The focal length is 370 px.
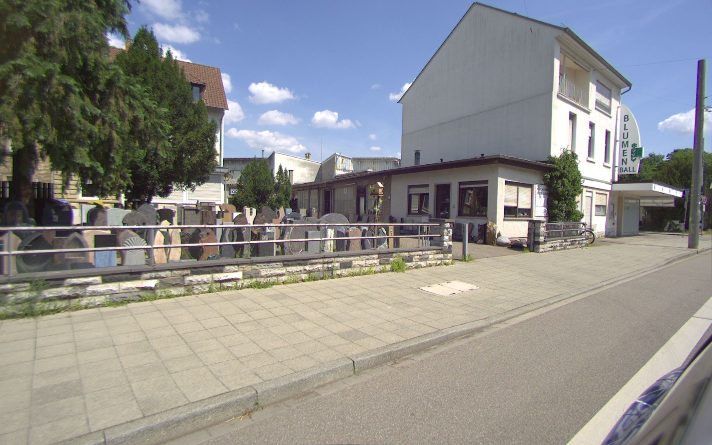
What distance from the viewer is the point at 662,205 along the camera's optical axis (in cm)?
3623

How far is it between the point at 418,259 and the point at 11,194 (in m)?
12.4

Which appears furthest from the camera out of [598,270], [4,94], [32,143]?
[598,270]

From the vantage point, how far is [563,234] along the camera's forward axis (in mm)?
14843

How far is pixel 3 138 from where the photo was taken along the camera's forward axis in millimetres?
5863

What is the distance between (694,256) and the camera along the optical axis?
48.3ft

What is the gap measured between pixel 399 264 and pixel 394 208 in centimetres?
1250

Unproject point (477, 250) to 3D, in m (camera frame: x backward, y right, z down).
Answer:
(-12.61, 4.31, 1.05)

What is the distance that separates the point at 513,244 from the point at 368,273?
848cm

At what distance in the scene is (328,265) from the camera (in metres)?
7.10

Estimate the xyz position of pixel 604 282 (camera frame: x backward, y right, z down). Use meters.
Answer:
(-8.38, 5.77, 1.40)

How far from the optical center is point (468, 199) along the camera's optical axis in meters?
22.4

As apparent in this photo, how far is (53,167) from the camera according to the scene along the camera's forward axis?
6.47 m

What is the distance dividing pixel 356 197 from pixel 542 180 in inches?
451

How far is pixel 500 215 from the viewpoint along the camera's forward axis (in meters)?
15.0

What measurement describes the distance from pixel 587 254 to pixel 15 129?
15.8 m

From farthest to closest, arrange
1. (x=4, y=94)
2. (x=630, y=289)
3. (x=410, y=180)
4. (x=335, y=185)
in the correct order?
(x=335, y=185) > (x=410, y=180) > (x=630, y=289) > (x=4, y=94)

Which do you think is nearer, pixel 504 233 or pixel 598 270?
pixel 598 270

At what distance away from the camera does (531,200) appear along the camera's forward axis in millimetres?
16958

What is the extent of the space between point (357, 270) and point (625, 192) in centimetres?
2657

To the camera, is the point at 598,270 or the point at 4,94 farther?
the point at 598,270

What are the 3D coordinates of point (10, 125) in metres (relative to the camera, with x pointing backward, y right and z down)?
(-5.76, -5.33, -1.39)
